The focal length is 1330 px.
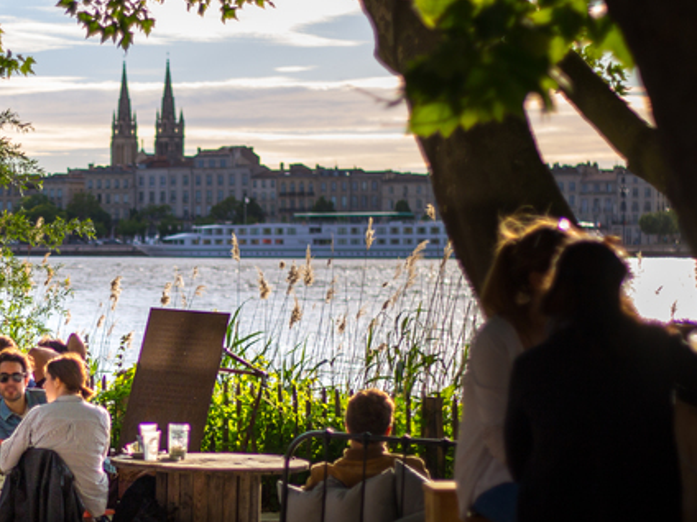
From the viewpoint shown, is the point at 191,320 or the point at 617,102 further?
the point at 191,320

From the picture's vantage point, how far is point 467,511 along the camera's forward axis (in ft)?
12.8

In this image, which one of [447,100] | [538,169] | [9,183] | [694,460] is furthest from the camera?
[9,183]

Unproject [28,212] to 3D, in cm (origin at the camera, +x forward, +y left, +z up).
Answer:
(1358, 332, 52)

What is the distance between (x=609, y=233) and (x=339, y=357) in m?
6.28

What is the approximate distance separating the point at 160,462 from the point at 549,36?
4992 millimetres

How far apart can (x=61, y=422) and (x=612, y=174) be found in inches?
431

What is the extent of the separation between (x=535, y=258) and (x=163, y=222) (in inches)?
3005

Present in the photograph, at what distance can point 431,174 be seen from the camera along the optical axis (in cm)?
554

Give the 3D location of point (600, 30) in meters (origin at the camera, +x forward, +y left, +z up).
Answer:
(3.00, -0.54, 0.50)

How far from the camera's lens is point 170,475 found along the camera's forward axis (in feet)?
24.2

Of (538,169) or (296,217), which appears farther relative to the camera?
(296,217)

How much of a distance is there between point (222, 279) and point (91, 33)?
55994 millimetres

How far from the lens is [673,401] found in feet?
12.1

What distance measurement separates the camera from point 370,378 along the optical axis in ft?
32.7

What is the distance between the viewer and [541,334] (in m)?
3.97

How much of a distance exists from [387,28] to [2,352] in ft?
13.2

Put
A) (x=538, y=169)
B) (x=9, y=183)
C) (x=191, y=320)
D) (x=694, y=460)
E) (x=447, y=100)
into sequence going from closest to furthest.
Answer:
(x=447, y=100) < (x=694, y=460) < (x=538, y=169) < (x=191, y=320) < (x=9, y=183)

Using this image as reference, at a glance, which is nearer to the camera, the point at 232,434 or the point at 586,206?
the point at 232,434

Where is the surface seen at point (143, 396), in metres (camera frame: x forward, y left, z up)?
(8.62, 1.34, -0.89)

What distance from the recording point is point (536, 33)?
257 centimetres

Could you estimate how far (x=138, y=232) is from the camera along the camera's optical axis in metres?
74.5

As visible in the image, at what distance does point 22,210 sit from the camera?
13.5 meters
